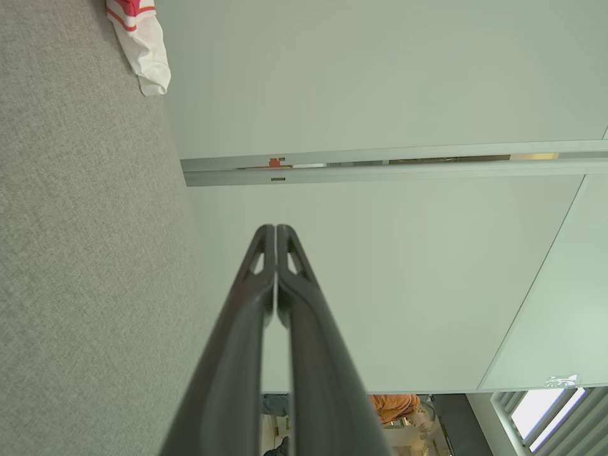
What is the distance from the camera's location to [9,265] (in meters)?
0.14

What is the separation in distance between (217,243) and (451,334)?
853 millimetres

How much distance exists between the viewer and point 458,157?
2.550 ft

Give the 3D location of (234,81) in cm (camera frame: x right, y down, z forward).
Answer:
(-14.2, -30.9, 62.1)

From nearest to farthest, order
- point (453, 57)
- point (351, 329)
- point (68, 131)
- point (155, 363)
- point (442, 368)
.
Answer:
point (68, 131) < point (155, 363) < point (453, 57) < point (351, 329) < point (442, 368)

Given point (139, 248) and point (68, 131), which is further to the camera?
point (139, 248)

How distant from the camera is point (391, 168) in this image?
2.513ft

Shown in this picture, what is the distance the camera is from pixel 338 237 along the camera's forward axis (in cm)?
87.1

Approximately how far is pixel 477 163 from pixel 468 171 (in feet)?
0.10

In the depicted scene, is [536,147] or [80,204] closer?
[80,204]

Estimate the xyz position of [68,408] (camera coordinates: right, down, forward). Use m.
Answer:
(-0.150, 0.116, 0.180)

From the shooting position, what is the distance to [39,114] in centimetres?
15.9

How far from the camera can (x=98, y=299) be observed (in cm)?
21.2

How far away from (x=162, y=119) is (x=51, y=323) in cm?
26.2

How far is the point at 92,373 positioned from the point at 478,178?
0.85 m

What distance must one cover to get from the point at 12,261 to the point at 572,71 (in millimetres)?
940

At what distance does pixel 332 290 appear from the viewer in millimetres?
984

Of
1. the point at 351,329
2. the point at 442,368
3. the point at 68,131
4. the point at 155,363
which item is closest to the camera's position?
the point at 68,131

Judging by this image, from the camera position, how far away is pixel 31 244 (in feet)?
0.51

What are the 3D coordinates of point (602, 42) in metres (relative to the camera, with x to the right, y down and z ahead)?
(0.596, -0.370, 0.633)

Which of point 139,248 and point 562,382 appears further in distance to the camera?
point 562,382

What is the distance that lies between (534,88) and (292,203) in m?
0.57

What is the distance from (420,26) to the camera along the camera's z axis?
590 mm
